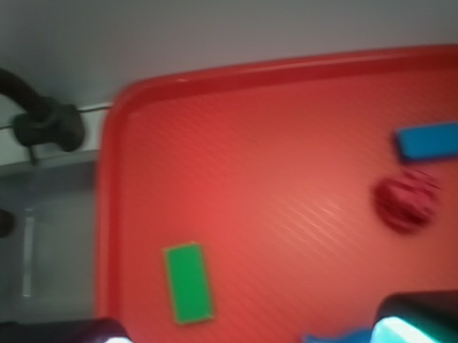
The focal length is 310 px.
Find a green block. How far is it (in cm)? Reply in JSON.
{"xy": [190, 292], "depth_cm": 29.4}
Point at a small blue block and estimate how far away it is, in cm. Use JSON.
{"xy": [432, 142], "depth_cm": 31.3}
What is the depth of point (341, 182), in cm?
31.9
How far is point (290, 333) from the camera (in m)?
0.287
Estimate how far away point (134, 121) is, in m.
0.348
